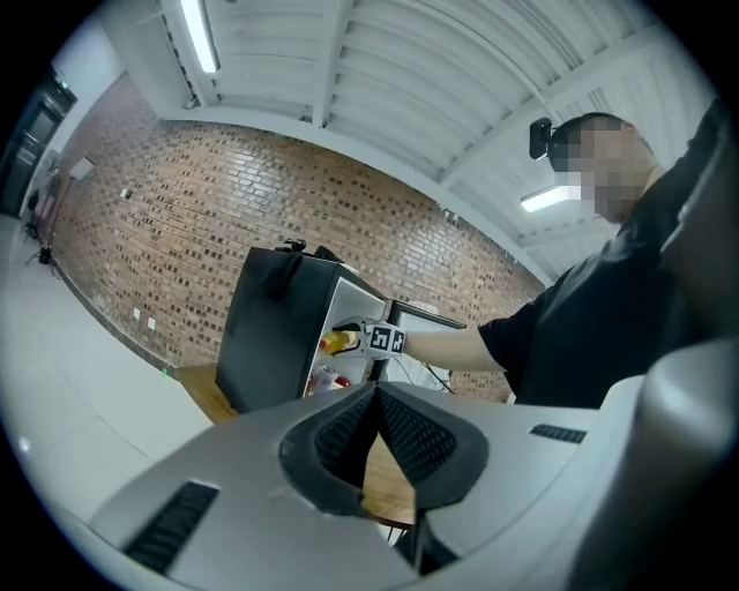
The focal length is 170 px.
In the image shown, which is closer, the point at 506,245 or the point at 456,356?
the point at 456,356

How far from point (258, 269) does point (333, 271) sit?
0.808ft

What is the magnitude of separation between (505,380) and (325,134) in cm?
394.6

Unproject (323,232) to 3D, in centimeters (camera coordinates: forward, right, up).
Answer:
(138.3, -40.7, 49.4)

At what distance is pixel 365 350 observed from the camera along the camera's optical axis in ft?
1.452

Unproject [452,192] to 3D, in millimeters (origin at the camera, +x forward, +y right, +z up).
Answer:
(1847, 964, 1213)

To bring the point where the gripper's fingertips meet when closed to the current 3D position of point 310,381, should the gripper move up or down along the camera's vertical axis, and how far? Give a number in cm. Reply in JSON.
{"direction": "down", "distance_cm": 22.4}

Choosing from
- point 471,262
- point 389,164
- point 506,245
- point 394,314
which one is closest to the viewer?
point 394,314

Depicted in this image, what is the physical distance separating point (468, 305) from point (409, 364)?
147.9cm

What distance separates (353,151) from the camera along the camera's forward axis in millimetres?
1455

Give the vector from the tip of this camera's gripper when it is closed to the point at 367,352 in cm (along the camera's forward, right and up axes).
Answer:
(31.3, -2.0, -10.0)

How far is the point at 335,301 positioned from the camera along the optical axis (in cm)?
74.7

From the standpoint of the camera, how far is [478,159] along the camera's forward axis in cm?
126.3

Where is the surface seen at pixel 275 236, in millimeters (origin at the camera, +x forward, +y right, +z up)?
(1266, -786, 450)

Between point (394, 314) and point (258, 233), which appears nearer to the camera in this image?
point (394, 314)

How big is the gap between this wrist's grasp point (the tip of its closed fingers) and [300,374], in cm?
28.3

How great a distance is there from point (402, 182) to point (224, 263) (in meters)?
1.801

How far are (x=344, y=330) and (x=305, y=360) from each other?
201 millimetres

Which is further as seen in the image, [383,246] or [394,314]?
[383,246]

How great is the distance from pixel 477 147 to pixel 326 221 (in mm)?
1587

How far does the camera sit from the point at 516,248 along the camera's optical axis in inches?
85.28

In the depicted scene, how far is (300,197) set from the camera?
4.333 feet

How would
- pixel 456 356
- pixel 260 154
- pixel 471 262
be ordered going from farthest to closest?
1. pixel 471 262
2. pixel 260 154
3. pixel 456 356

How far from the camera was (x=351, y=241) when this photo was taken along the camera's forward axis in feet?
4.765

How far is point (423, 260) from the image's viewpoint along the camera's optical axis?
65.52 inches

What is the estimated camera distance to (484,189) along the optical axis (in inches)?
68.28

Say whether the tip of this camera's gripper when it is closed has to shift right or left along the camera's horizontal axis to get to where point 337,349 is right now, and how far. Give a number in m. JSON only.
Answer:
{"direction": "left", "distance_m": 0.107}
